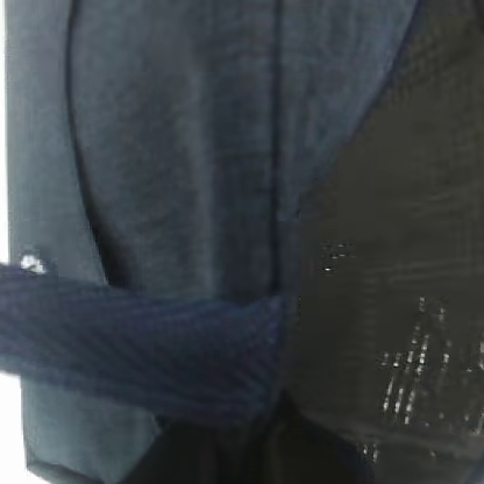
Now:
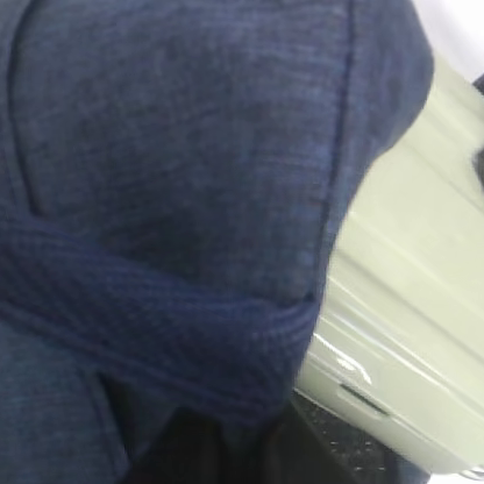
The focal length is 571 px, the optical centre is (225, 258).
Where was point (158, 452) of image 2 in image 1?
on the gripper
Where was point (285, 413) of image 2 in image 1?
on the gripper
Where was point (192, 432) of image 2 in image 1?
on the gripper
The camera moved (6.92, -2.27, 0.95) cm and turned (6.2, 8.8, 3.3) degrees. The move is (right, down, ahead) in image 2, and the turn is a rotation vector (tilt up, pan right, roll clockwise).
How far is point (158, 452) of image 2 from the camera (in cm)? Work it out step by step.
Same point in image 1: it moves with the camera, so can't triangulate
Depth ≈ 8.5 cm
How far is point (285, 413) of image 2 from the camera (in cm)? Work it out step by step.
Same point in image 1: it moves with the camera, so can't triangulate
Depth ≈ 9.7 cm
